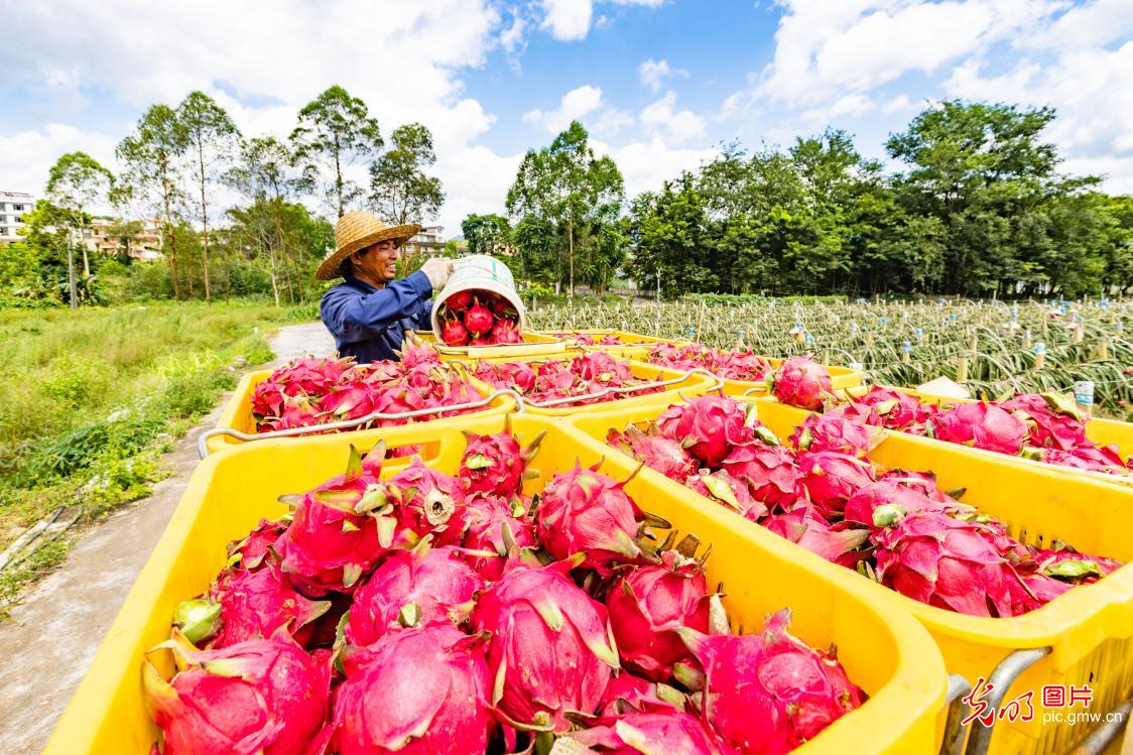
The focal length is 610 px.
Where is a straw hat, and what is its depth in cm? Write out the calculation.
Position in the image: (359, 239)
Edges: (316, 271), (416, 224)
Size in the image = √((416 − 316)² + (271 − 224)²) = 110 px
Real size ≈ 33.6 cm
Depth = focal length × real size / size in the image = 610 × 33.6 / 110 = 186.3 cm
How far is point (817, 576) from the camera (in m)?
0.506
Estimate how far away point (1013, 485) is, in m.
0.742
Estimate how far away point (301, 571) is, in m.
0.553
